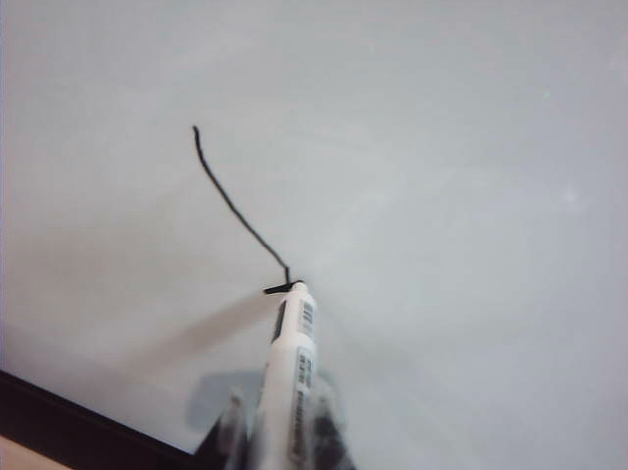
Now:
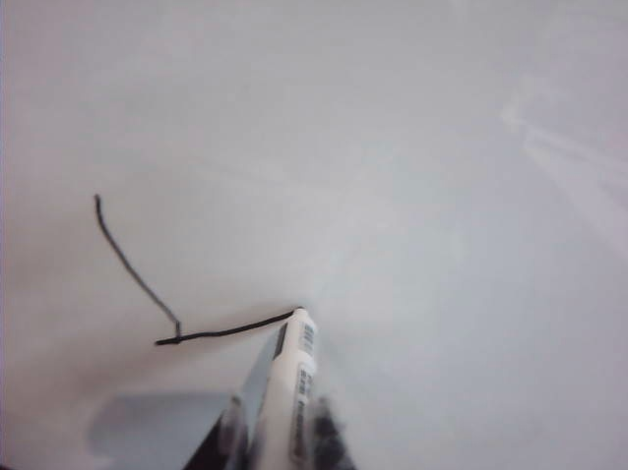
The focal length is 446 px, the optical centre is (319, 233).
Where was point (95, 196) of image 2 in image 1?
[194, 127]
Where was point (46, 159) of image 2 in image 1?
[140, 91]
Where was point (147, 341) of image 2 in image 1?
[254, 290]
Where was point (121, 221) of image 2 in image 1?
[221, 154]
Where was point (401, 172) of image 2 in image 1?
[569, 43]
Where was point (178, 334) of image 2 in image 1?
[287, 281]
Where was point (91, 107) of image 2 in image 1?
[181, 20]
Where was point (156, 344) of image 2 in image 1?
[264, 293]
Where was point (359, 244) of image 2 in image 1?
[508, 151]
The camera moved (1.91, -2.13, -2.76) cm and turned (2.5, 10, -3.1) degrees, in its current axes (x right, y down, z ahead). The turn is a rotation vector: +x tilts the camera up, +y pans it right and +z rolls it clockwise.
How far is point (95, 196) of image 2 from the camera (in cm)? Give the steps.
Match in image 1: (194, 127)
Lens distortion: small
Corrected for the turn = (194, 127) rotated by (-2.5, -10, 3.1) degrees = (113, 132)
Disparity in y = 132 − 196 = -64 px
Pixels from centre = 132 − 233 = -101 px
Depth = (focal length × move down − pixels from centre × move ahead) / disparity = (446 × (-2.13) − (-101) × (-2.76)) / (-64) = (-949.98 − 278.76) / (-64) = -1228.74 / (-64) = 19.2 cm
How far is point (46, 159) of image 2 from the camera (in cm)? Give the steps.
Match in image 1: (140, 91)
Lens distortion: small
Corrected for the turn = (140, 91) rotated by (-2.5, -10, 3.1) degrees = (54, 88)
Disparity in y = 88 − 159 = -71 px
Pixels from centre = 88 − 233 = -145 px
Depth = (focal length × move down − pixels from centre × move ahead) / disparity = (446 × (-2.13) − (-145) × (-2.76)) / (-71) = (-949.98 − 400.2) / (-71) = -1350.18 / (-71) = 19.0 cm
